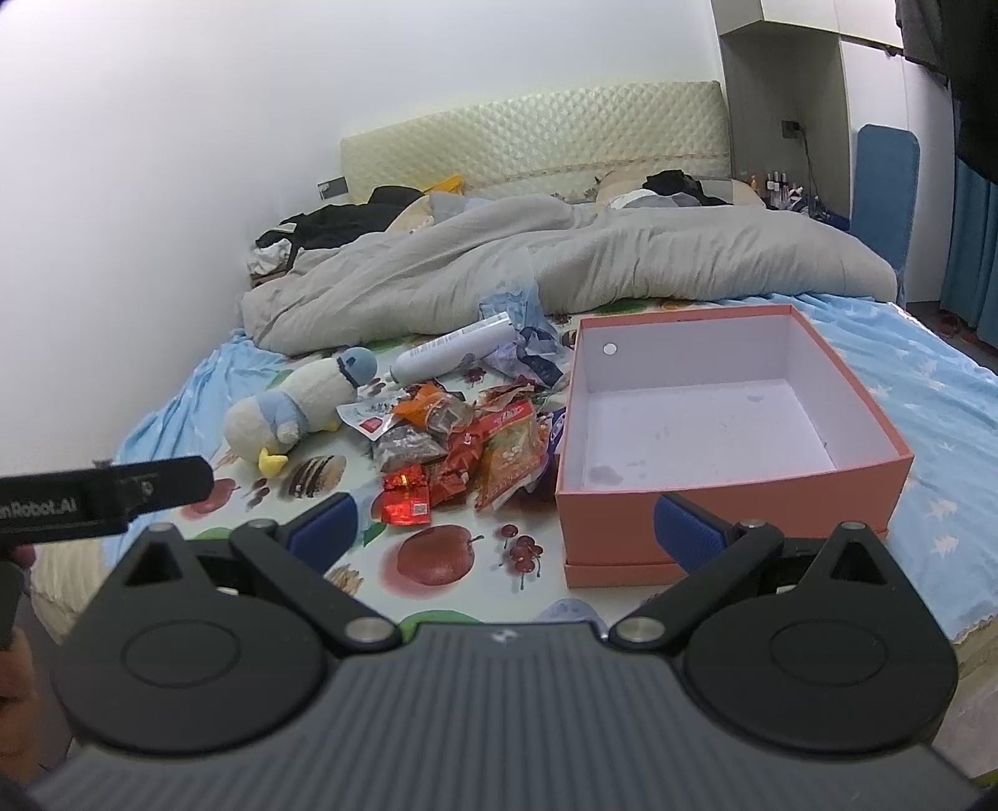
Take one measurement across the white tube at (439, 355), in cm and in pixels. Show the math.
Actual size ≈ 21.9 cm
Edges: (391, 375), (513, 326)
Apparent size = √((513 − 391)² + (375 − 326)²) = 131 px
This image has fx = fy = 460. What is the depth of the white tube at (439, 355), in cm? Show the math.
Depth = focal length × actual size / apparent size = 460 × 21.9 / 131 = 76.9 cm
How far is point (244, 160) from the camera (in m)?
1.809
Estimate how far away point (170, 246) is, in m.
1.416
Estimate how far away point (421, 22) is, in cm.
167.7
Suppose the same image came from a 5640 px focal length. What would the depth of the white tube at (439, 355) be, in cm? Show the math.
Depth = focal length × actual size / apparent size = 5640 × 21.9 / 131 = 942.9 cm
